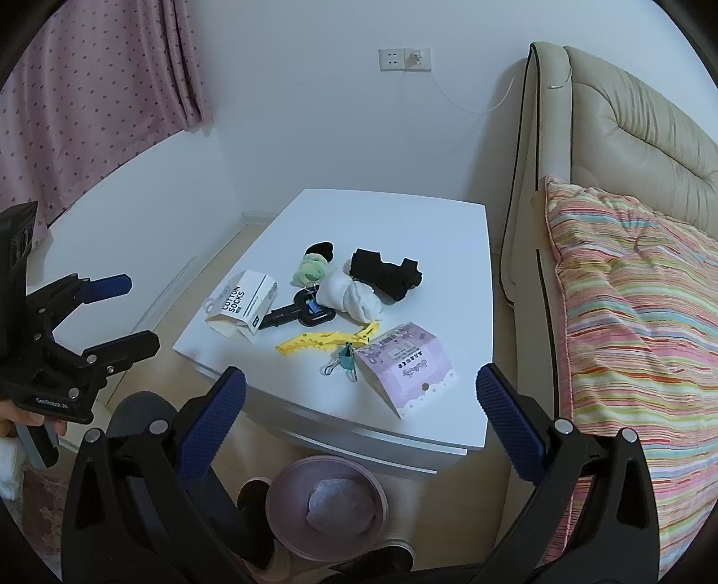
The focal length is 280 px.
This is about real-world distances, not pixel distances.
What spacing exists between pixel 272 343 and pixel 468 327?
0.204m

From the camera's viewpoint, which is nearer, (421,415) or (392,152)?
(421,415)

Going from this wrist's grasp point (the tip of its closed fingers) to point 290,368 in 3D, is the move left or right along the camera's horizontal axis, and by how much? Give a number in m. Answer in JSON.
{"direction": "left", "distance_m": 0.068}

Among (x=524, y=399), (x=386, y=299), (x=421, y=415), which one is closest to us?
(x=524, y=399)

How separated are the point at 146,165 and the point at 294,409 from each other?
1.117 m

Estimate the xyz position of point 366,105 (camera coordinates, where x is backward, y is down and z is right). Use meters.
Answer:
(-0.816, -0.652, 0.024)

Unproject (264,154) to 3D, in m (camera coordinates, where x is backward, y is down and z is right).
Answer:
(-1.071, -0.606, -0.424)

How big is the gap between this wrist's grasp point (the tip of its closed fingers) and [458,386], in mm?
138

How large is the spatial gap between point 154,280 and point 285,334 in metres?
1.035

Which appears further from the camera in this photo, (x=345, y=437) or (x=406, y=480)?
(x=406, y=480)

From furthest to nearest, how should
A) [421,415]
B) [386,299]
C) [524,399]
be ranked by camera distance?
[386,299]
[421,415]
[524,399]

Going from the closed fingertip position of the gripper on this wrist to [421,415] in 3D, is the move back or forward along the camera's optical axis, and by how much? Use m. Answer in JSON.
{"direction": "forward", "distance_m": 0.081}

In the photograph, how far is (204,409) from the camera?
0.239ft

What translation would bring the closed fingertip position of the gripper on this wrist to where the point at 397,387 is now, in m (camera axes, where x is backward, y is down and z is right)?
(-0.086, 0.042, 0.029)

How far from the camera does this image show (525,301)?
25.03 inches

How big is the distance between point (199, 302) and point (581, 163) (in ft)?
4.636

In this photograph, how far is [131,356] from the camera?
11.7 cm

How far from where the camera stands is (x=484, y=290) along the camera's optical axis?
300 mm

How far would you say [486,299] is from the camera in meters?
0.290

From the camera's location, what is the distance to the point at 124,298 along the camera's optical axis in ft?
2.633

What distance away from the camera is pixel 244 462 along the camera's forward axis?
23.11 inches

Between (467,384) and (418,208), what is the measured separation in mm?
303

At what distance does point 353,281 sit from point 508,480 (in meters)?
0.635

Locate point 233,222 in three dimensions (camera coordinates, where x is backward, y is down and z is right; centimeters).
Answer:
(-133.2, -36.3, -67.5)

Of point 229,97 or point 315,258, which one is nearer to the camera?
point 315,258

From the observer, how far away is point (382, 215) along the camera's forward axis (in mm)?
424

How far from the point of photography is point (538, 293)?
0.529 meters
